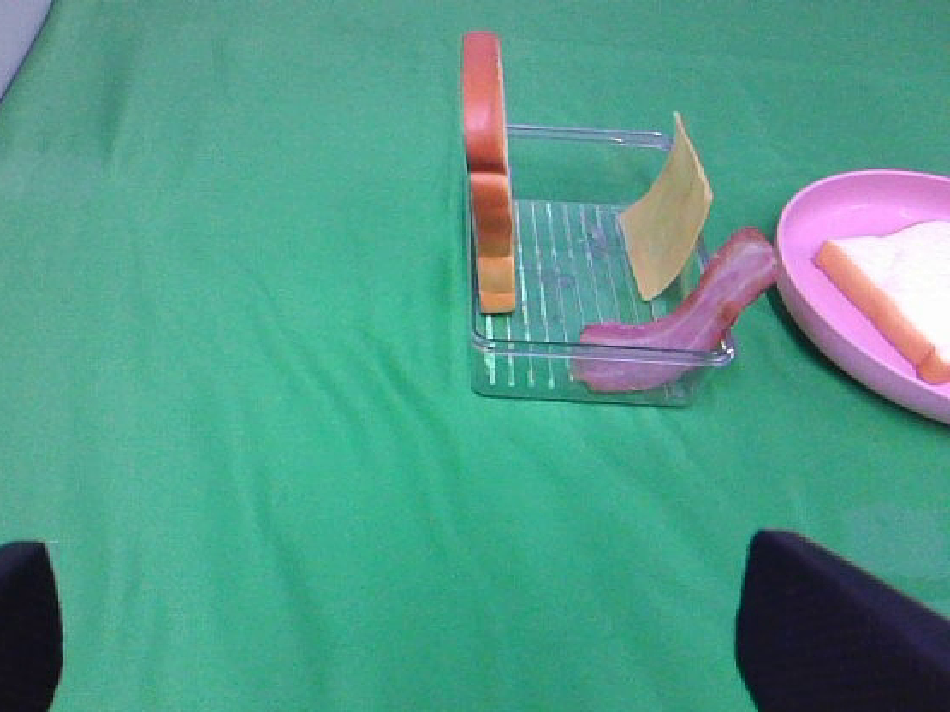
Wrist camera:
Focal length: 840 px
* **the bacon at pixel column 742, row 269 side relative to gripper (left/right):** right
* **depth at the bacon at pixel column 742, row 269:** 43.0 centimeters
